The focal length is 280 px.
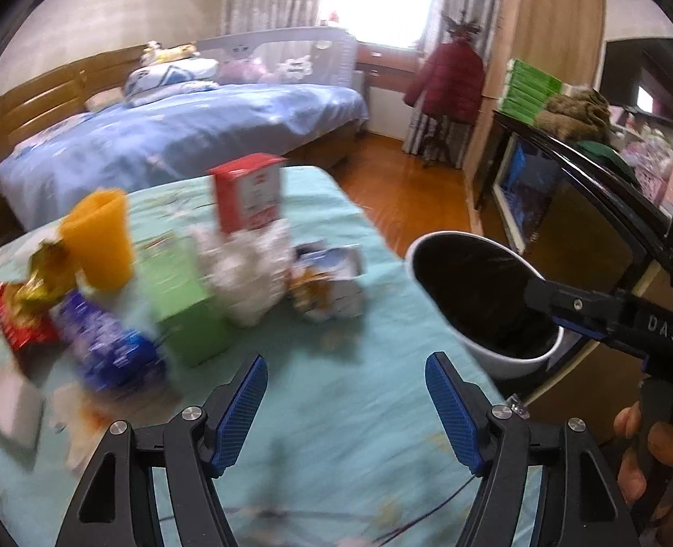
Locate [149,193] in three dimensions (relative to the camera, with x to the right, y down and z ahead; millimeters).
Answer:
(-238, -104, 288)

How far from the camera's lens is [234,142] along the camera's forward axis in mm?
642

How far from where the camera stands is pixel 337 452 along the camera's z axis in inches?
4.58

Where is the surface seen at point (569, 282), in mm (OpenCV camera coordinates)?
(419, 11, 375)

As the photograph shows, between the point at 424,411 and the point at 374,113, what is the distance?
265.0 centimetres

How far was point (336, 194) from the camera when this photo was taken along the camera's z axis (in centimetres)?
30.5

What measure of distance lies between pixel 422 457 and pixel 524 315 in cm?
27.4

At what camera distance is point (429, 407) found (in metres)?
0.14

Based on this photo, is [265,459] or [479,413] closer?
[479,413]

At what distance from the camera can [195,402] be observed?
0.13 m

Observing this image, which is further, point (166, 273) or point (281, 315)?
point (281, 315)

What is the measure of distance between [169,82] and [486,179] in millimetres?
1792

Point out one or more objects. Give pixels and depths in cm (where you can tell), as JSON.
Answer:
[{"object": "bed", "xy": [161, 128], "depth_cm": 45.2}, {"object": "red-white carton", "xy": [249, 192], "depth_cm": 16.2}, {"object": "teal tablecloth", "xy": [365, 427], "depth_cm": 12.7}, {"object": "dark cabinet", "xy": [568, 192], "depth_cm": 41.7}, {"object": "crushed blue-white carton", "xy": [328, 281], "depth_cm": 15.0}, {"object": "orange cup", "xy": [99, 237]}]

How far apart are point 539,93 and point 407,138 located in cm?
133.4

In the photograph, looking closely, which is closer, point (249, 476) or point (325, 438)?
point (249, 476)

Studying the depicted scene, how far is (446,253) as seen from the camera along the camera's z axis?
1.043ft

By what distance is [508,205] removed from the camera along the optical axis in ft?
2.87

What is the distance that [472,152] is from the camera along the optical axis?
5.584 feet
